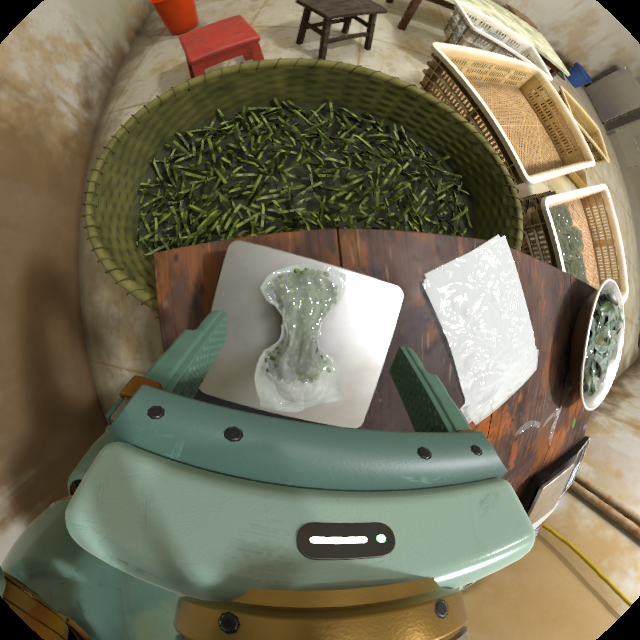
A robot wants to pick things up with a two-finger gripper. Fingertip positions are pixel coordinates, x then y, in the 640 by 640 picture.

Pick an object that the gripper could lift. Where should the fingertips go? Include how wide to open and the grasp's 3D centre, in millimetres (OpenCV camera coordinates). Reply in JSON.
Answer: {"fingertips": [[257, 345], [345, 298]], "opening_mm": 86, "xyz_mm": [-16, 2, 215]}

